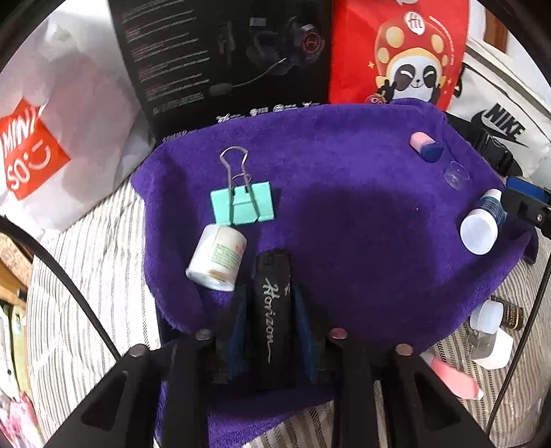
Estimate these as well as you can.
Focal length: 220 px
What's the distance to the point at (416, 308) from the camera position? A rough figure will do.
11cm
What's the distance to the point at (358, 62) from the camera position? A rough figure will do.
18cm
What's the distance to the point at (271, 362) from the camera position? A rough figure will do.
9cm
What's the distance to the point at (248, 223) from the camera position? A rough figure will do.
15cm
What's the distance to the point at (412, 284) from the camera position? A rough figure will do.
12cm
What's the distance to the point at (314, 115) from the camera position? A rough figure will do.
19cm
